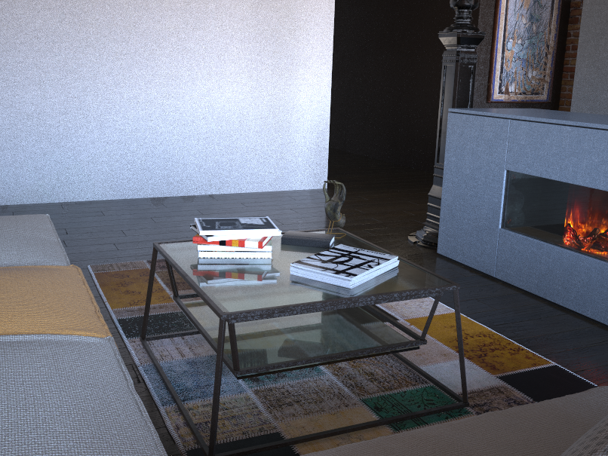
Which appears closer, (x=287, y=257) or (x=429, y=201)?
(x=287, y=257)

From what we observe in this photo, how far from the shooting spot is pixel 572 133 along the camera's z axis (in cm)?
295

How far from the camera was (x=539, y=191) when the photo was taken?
3.17 meters

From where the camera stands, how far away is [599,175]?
2837 millimetres

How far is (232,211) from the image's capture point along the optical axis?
485 centimetres

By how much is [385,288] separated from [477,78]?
191 inches

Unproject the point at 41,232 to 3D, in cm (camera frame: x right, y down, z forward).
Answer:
(-105, 2, 265)

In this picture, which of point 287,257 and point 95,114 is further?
point 95,114

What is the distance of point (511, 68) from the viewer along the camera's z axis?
642cm

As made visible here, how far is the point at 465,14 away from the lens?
385cm

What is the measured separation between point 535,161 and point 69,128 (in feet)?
10.9

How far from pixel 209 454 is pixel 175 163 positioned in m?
3.77

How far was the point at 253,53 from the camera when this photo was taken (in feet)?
17.5

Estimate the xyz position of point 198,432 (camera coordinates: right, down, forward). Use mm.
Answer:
(-293, 569, 1868)

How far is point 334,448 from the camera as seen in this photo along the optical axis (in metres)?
1.22

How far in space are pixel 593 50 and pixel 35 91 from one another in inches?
175

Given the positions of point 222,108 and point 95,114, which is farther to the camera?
point 222,108

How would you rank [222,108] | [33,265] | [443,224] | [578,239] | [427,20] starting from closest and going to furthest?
[33,265], [578,239], [443,224], [222,108], [427,20]

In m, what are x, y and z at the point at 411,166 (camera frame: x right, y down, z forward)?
(1.17, -0.68, 7.34)

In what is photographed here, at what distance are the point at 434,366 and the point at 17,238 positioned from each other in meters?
1.61

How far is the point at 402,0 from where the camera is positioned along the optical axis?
286 inches

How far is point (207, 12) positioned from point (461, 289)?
3066 millimetres

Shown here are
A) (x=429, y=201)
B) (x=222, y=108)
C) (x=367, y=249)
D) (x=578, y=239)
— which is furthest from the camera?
(x=222, y=108)
